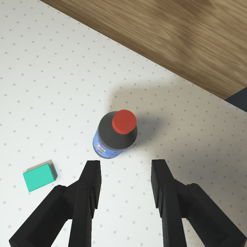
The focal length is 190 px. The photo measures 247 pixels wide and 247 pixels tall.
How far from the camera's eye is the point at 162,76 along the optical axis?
1.466 feet

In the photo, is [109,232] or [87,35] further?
[87,35]

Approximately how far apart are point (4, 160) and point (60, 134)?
0.096m

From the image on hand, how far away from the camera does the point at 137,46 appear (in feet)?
2.625

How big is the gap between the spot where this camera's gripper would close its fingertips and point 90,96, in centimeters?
26.1

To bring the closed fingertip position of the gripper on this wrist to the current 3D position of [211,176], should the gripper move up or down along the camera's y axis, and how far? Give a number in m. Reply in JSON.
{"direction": "down", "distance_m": 0.072}

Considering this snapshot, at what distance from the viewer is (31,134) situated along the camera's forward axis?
0.334 metres

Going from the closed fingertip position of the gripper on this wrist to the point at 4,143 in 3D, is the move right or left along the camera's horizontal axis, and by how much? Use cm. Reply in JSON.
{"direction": "left", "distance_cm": 20.2}

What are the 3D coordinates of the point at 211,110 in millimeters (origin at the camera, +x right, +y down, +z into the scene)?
(210, -31, 449)

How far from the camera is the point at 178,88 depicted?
0.447 meters

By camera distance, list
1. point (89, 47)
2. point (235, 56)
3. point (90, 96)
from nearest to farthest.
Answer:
1. point (90, 96)
2. point (89, 47)
3. point (235, 56)

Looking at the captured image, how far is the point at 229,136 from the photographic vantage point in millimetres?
437

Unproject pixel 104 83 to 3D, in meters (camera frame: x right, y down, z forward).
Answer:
(-0.042, -0.085, 0.402)

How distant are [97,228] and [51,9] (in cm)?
46.7

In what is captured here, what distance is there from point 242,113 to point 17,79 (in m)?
0.515

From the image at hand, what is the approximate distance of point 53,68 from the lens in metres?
0.385

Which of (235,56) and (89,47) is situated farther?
(235,56)

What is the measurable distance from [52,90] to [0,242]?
25.9cm

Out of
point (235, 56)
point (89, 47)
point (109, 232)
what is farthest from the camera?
point (235, 56)

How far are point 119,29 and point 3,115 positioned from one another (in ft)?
1.954

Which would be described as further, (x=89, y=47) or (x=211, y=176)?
(x=89, y=47)

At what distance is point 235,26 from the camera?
579 mm

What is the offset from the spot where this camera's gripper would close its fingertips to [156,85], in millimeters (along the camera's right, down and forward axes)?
(75, -125, 284)

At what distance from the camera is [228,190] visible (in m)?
0.392

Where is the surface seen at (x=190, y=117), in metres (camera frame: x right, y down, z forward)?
(0.152, -0.014, 0.428)

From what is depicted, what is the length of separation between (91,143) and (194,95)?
0.891ft

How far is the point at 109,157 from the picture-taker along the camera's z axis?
33.3 centimetres
